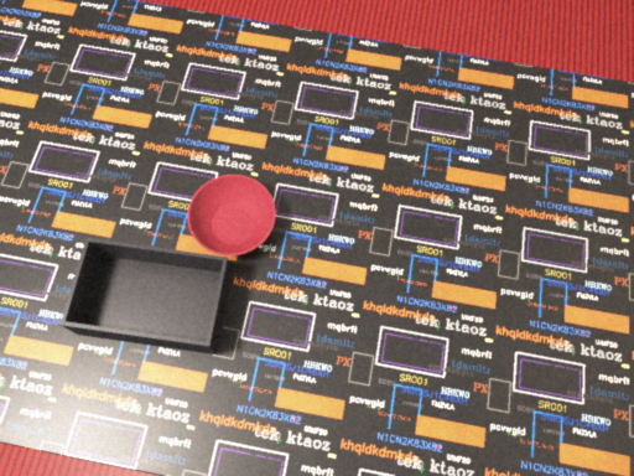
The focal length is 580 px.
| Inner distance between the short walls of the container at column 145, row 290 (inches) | 7.7 |
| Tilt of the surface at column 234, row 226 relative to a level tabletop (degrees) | 0 |
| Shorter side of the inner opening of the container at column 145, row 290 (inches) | 4.6 |
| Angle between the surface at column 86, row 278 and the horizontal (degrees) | 90 |
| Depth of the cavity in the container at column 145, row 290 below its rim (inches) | 2.5 |
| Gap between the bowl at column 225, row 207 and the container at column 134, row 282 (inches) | 0.4 |
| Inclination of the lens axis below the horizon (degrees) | 69 |
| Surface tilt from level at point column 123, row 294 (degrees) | 0 |
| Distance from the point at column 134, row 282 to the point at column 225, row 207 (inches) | 7.1 |
